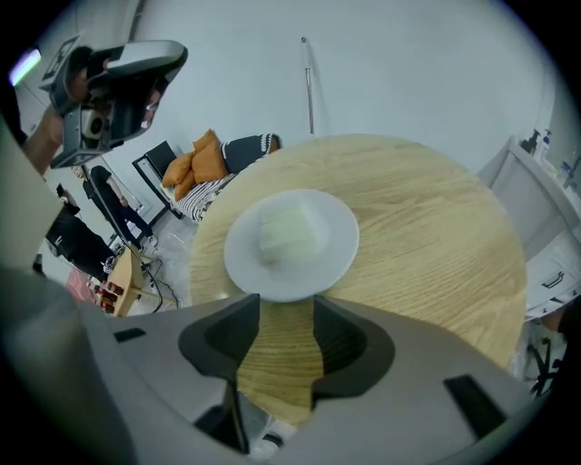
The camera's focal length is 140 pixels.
Looking through the camera, the spot at pixel x=300, y=353 is about 79 mm away.
Taking depth into account, the spot at pixel x=300, y=353 and the spot at pixel x=375, y=257 are 96 mm apart.
Between the spot at pixel x=369, y=159 and the spot at pixel x=375, y=257, the more distant from the lens is the spot at pixel x=369, y=159.
The actual distance between the spot at pixel x=197, y=148 and the spot at pixel x=336, y=111 is close to 1244 mm.
The direct distance between the spot at pixel x=369, y=159 and the spot at pixel x=386, y=219 works out to 151 mm.
The depth of the spot at pixel x=386, y=219 is 124 mm.
The depth of the spot at pixel x=197, y=148 is 1053 mm.
The depth of the spot at pixel x=183, y=255 exceeds that of the spot at pixel x=336, y=111 by 745 mm.
